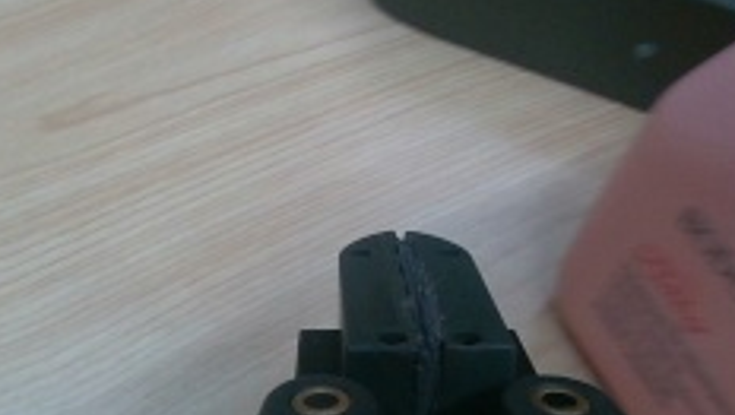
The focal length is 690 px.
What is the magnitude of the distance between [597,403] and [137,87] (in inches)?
6.49

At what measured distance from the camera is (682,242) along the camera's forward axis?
12.0 centimetres

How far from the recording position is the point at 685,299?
0.403ft

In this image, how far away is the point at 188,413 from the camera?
14.7 cm

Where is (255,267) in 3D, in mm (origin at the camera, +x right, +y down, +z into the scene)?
(-28, 15, 169)

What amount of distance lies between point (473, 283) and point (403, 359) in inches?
0.78

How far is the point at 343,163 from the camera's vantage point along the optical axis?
0.621ft

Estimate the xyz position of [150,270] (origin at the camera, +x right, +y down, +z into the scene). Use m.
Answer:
(-0.053, 0.016, 0.166)

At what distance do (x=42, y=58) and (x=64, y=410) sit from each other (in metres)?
0.109

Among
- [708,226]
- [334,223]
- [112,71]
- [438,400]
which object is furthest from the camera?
[112,71]

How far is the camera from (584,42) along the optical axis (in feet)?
0.657

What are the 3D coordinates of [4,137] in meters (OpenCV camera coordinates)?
(-0.099, -0.019, 0.185)

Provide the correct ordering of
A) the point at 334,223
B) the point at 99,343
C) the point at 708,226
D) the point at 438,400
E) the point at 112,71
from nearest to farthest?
the point at 438,400
the point at 708,226
the point at 99,343
the point at 334,223
the point at 112,71

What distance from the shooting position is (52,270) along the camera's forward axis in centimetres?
16.3

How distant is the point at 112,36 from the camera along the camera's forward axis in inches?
8.24

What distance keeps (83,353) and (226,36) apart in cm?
10.7

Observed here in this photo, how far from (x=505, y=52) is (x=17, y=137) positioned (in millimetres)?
142

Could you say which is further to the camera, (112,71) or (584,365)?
(112,71)

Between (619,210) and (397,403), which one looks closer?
(397,403)

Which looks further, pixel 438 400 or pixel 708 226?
pixel 708 226

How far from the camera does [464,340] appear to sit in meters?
0.082

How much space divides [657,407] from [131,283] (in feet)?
0.396

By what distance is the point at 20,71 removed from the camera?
0.652 ft
